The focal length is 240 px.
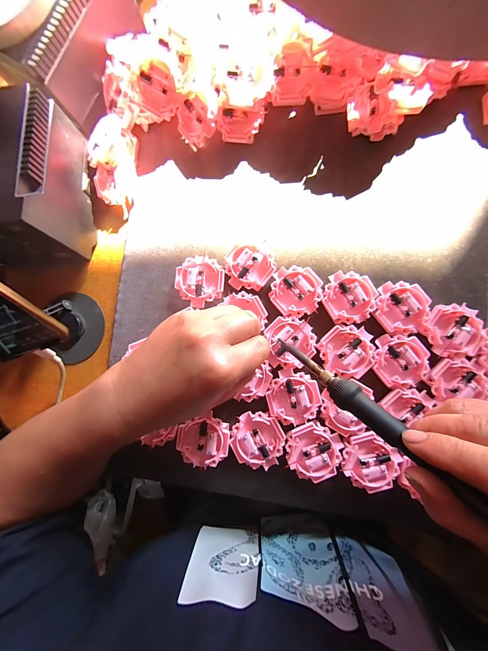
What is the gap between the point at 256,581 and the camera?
7.81 inches

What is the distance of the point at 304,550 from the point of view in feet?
0.842

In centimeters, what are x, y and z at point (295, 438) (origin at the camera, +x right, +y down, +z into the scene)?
(5.1, 11.1, 23.8)

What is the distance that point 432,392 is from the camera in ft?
0.777

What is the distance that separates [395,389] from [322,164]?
0.840 feet

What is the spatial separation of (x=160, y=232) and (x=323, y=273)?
192 mm

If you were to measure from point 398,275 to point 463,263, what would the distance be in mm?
71

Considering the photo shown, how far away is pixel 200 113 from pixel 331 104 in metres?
0.144

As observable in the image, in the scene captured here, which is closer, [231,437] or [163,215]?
[231,437]

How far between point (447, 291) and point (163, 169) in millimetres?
346

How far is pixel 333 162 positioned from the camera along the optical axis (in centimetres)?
27.2

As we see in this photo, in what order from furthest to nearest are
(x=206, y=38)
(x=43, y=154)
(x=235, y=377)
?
(x=206, y=38), (x=43, y=154), (x=235, y=377)

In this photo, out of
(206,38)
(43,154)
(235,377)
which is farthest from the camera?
(206,38)

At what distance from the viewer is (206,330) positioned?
16.5 centimetres

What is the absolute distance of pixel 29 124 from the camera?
214 mm

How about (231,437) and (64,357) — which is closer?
(231,437)

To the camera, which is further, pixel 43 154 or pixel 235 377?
pixel 43 154

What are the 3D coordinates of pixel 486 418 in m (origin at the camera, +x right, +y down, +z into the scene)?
(0.135, 0.052, 0.134)

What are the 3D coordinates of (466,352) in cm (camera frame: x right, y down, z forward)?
(21.8, 2.6, 23.5)

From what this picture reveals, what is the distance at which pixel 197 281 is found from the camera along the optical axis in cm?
25.8

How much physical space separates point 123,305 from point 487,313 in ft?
1.291

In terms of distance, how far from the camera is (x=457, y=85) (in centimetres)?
26.3

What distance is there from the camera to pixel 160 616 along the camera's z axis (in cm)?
17.7
